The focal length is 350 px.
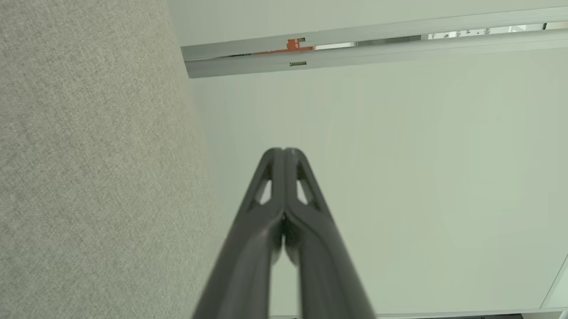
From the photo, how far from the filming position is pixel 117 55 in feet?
0.813

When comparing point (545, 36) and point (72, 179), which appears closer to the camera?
point (72, 179)

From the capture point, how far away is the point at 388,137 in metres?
0.825

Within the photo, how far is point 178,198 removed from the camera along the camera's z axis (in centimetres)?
33.7

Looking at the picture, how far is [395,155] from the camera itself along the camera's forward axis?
855 mm

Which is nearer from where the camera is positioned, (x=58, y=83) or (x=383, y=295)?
(x=58, y=83)

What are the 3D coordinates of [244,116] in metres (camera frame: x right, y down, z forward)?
(-0.091, -0.100, 0.804)

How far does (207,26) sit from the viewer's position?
2.230 feet

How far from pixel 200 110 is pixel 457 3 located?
0.566 metres

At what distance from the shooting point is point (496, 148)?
833mm

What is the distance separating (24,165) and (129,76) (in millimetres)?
117

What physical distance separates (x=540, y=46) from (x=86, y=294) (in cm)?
84.4

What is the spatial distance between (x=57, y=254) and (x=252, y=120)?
642 mm

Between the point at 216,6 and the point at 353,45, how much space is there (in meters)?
0.279

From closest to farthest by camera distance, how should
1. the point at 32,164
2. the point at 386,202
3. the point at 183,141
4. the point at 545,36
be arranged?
the point at 32,164, the point at 183,141, the point at 545,36, the point at 386,202

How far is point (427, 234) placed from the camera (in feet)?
3.341

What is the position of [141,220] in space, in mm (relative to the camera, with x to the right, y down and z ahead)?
(-109, 47, 268)

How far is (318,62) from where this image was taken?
2.349 feet

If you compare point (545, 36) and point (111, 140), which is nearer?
point (111, 140)

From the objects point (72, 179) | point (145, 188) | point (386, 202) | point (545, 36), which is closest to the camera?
point (72, 179)

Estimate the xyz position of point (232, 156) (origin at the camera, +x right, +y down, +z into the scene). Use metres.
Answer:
(-0.130, -0.008, 0.875)

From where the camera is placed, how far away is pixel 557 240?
1004mm

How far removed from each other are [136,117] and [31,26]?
105 millimetres
